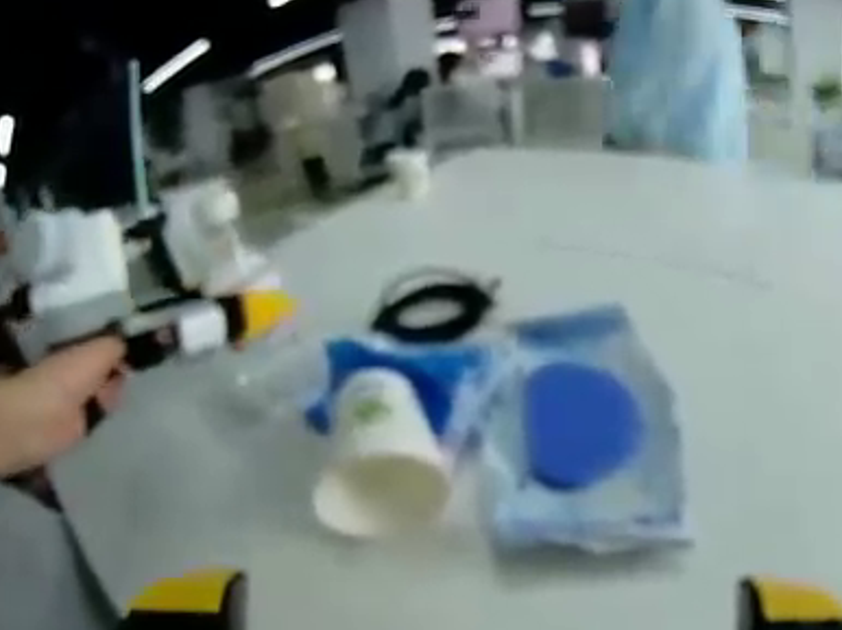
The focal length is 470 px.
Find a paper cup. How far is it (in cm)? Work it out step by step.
Pixel: (382, 487)
Endpoints: (333, 445), (450, 469)
Apparent size = sqrt((450 - 333)^2 + (469 - 445)^2) = 119 px
Actual size: about 6.1 cm
Depth = focal length * actual size / apparent size = 470 * 6.1 / 119 = 24.1 cm
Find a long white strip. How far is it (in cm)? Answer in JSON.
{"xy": [197, 46], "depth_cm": 351.1}
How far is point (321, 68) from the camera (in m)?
4.187
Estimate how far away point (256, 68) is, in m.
3.976
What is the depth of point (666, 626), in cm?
18.8
